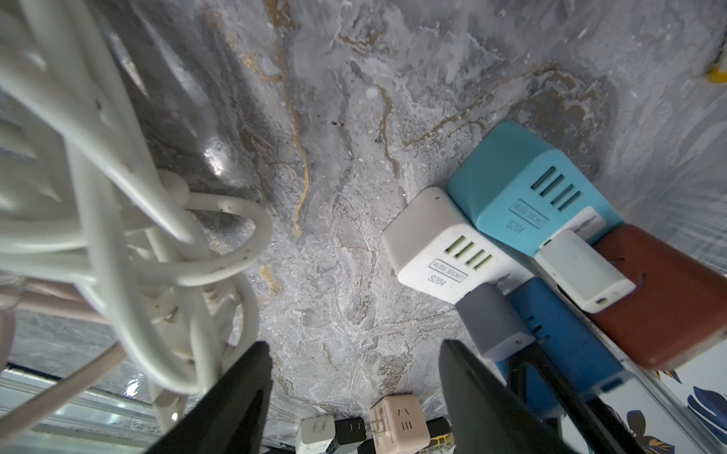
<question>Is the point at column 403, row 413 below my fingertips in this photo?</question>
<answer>yes</answer>
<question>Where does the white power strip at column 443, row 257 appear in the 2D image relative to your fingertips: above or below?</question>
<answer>above</answer>
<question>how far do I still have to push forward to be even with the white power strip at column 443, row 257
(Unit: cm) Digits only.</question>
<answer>5</answer>
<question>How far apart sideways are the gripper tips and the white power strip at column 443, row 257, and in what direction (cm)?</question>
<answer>right: 5</answer>
